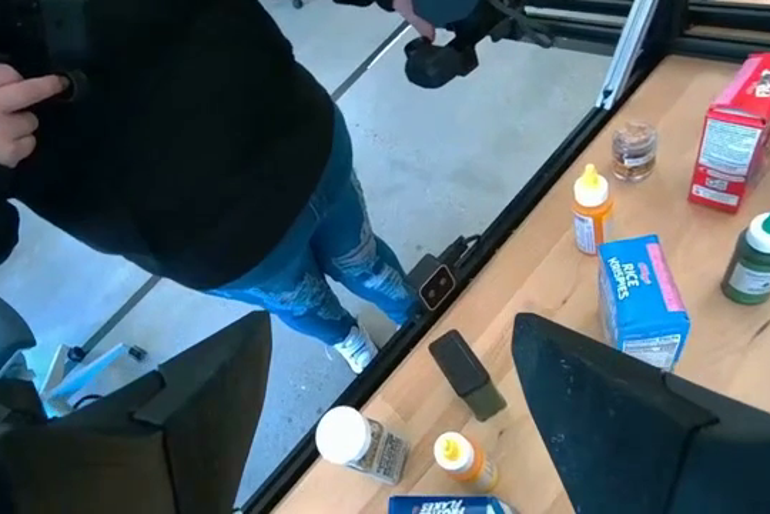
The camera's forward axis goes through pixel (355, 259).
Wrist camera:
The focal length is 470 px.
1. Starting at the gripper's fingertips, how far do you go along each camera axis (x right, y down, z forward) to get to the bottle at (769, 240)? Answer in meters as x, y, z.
(0.292, -0.029, 0.224)
